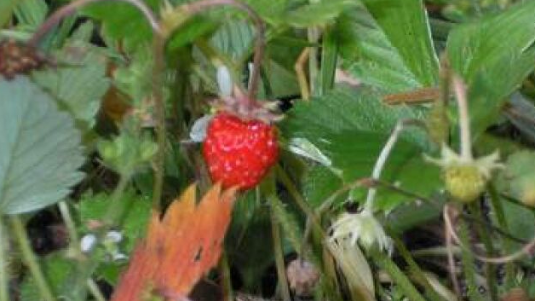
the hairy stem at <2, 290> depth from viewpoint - 25.6 cm.
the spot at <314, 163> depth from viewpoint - 30.2 cm.
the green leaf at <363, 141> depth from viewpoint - 27.3 cm.
